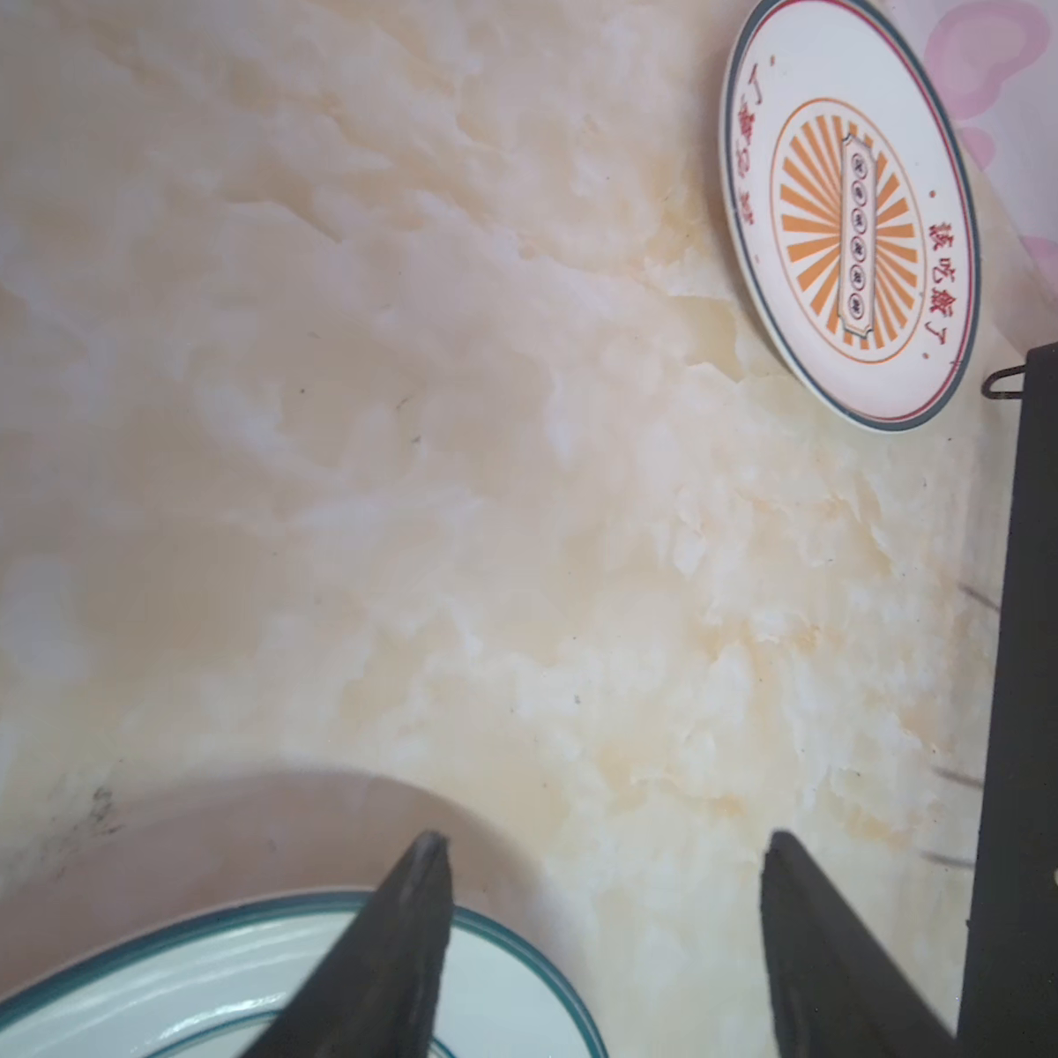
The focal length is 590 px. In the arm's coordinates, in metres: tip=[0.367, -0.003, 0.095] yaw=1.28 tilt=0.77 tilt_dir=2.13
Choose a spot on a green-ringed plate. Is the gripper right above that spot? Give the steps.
Green-ringed plate: pixel (145, 999)
Going straight down, the gripper lands at: (427, 746)
Gap right in the picture ≈ -0.061 m
Gap up in the picture ≈ -0.033 m
Picture right, in the arm's axes = (cos(yaw), sin(yaw)) = (cos(1.28), sin(1.28)) = (0.287, 0.958)
Picture up, in the arm's axes = (-sin(yaw), cos(yaw)) = (-0.958, 0.287)
Move = gap right · picture right + gap up · picture up = -0.061 · (0.287, 0.958) + (-0.033) · (-0.958, 0.287) = (0.014, -0.068) m
New position = tip + move = (0.367, -0.003) + (0.014, -0.068) = (0.381, -0.071) m
Distance to move = √(0.014² + (-0.068)²) = 0.069 m
Lined up (within 0.02 m)? 0.069 ≥ 0.02, so no
